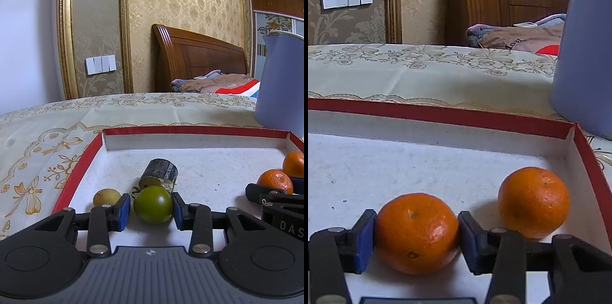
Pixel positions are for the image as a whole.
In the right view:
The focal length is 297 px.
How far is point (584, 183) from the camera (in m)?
0.18
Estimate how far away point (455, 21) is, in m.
1.10
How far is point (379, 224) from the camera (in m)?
0.14
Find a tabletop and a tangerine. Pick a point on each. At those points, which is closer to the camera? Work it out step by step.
Tabletop: at (367, 72), depth ≈ 41.4 cm
Tangerine: at (417, 237), depth ≈ 13.2 cm
Depths: 13.2 < 41.4
Closer: tangerine
